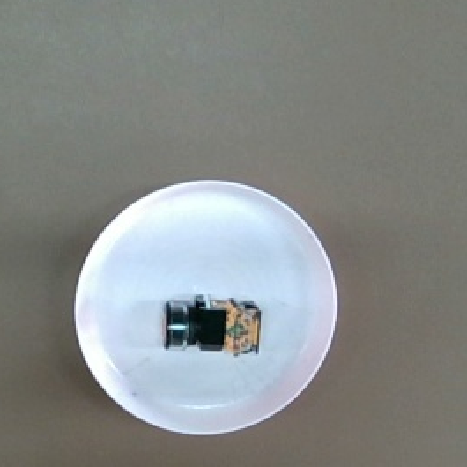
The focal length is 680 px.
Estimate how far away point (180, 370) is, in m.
0.510
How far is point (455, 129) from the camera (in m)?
0.473
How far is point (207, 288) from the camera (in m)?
0.495
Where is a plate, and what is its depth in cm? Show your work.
Pixel: (217, 238)
Opposite edges: (74, 307), (335, 307)
Apparent size = 335 - 74 = 261 px
Real size ≈ 18.6 cm
Depth = focal length * real size / apparent size = 680 * 18.6 / 261 = 48.5 cm
